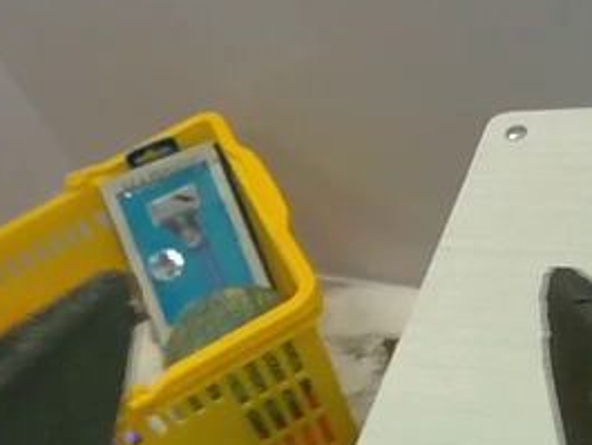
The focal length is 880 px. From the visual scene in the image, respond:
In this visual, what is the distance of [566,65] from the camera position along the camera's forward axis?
0.640 m

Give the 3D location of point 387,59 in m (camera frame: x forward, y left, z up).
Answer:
(0.727, -0.077, 0.137)

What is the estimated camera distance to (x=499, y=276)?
414 mm

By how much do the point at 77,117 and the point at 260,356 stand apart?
51.0cm

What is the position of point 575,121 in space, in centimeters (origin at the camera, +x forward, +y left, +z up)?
(47.4, -15.5, 5.6)

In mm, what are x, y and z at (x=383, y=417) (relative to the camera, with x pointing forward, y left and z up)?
(381, -38, -83)

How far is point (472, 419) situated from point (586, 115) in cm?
20.0

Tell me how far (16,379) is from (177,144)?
75.7cm

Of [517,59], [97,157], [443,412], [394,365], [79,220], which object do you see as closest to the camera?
[443,412]

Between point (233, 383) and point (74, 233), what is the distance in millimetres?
298

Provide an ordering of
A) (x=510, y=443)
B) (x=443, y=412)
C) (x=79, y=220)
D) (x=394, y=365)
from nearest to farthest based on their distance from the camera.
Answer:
(x=510, y=443), (x=443, y=412), (x=394, y=365), (x=79, y=220)

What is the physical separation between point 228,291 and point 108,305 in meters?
0.570

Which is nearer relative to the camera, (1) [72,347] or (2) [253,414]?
(1) [72,347]

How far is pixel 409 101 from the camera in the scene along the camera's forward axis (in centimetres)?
74.9

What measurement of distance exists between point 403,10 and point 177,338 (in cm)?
31.2

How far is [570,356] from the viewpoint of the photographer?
0.127 meters

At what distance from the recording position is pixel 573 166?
1.474ft

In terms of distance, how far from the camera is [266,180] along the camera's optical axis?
2.431ft

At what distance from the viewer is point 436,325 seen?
0.407 m

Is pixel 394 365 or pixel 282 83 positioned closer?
pixel 394 365

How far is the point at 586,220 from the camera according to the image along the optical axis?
0.417m

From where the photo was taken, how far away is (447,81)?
71.1cm

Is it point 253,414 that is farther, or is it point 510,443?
point 253,414
